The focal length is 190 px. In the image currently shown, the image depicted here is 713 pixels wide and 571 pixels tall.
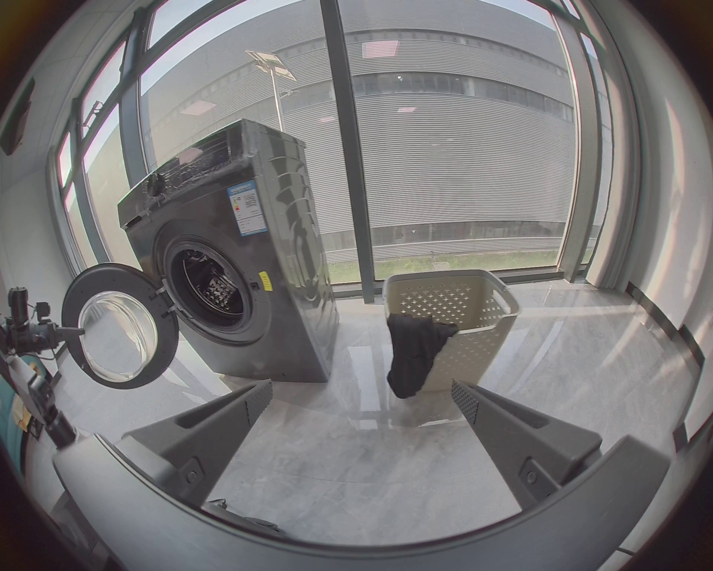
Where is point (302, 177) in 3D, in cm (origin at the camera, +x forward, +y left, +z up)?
(58.5, 18.4, 36.2)

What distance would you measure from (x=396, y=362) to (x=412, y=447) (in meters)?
0.309

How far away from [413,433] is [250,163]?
827 millimetres

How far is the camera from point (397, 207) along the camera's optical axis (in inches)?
37.05

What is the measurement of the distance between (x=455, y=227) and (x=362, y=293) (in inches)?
25.92

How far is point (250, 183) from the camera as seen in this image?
0.327m

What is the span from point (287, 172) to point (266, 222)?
202 millimetres

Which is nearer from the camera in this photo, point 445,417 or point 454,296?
point 445,417

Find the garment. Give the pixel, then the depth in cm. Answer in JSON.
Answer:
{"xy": [413, 349], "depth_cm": 42.6}

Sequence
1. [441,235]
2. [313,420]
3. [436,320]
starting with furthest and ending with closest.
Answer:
[441,235] > [436,320] > [313,420]

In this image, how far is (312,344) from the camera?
1.897 feet

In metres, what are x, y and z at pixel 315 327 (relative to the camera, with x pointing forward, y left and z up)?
(0.610, 0.136, -0.137)

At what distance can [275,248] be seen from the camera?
407 mm

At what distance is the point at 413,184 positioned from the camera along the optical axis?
2.863 feet

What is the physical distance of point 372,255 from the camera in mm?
1095

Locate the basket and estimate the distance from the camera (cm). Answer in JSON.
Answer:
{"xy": [467, 311], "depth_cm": 68.8}

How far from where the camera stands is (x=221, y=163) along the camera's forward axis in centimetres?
29.4

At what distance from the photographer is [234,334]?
578 millimetres

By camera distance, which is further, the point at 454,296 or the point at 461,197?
the point at 461,197
